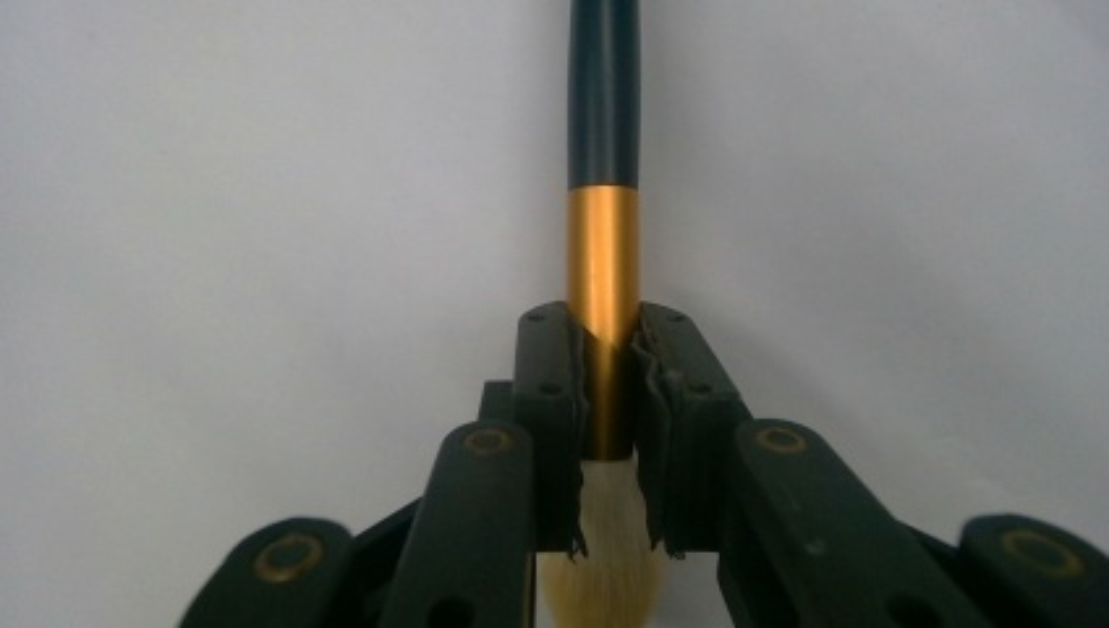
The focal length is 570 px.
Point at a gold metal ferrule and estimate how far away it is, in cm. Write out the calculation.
Location: (602, 242)
Edges: (604, 187), (604, 459)
Size in pixels = 459 - 187 = 272 px
True size ≈ 4.2 cm
Distance from the camera = focal length · true size / size in pixels = 570 · 4.2 / 272 = 8.8 cm
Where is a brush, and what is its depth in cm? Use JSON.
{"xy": [602, 582], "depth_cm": 8.5}
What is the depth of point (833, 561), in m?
0.050
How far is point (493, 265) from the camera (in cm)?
12.4
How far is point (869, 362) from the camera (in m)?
0.116
